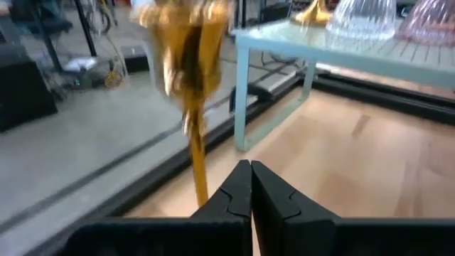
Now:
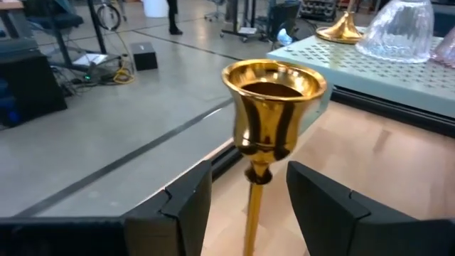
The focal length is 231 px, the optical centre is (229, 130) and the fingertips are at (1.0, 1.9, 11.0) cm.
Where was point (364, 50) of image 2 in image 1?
[333, 27]
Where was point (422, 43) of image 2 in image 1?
[386, 19]
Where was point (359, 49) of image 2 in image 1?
[329, 27]
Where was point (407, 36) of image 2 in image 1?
[371, 13]
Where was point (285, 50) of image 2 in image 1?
[258, 32]
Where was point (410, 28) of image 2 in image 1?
[373, 5]
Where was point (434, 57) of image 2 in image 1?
[398, 33]
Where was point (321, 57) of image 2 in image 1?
[295, 38]
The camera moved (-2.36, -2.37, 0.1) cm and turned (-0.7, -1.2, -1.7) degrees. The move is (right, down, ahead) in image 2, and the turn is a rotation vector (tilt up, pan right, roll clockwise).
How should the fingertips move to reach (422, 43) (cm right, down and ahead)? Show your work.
Match in image 1: (386, 19)
Lens distortion: small
Corrected for the turn = (386, 19) rotated by (0.7, 1.2, 1.7) degrees = (397, 19)
Parallax in x = 397 - 422 = -25 px
Pixels from centre = 397 - 229 = 168 px
Depth = (focal length * move right - pixels from centre * move ahead) / parallax = (231 * (-2.36) - 168 * 0.1) / (-25) = (-545.16 - 16.8) / (-25) = -561.96 / (-25) = 22.5 cm
Right of the camera ~ 19.1 cm
Down from the camera ~ -8.6 cm
Offset = (right, down, depth) - fingertips = (19.1, -8.6, 22.5) - (1.0, 1.9, 11.0) = (18.1, -10.5, 11.5) cm
Between the fingers? no
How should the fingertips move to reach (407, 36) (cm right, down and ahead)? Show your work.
Match in image 1: (371, 13)
Lens distortion: small
Corrected for the turn = (371, 13) rotated by (0.7, 1.2, 1.7) degrees = (382, 12)
Parallax in x = 382 - 407 = -25 px
Pixels from centre = 382 - 229 = 153 px
Depth = (focal length * move right - pixels from centre * move ahead) / parallax = (231 * (-2.36) - 153 * 0.1) / (-25) = (-545.16 - 15.3) / (-25) = -560.46 / (-25) = 22.4 cm
Right of the camera ~ 17.5 cm
Down from the camera ~ -9.2 cm
Offset = (right, down, depth) - fingertips = (17.5, -9.2, 22.4) - (1.0, 1.9, 11.0) = (16.5, -11.1, 11.4) cm
Between the fingers? no
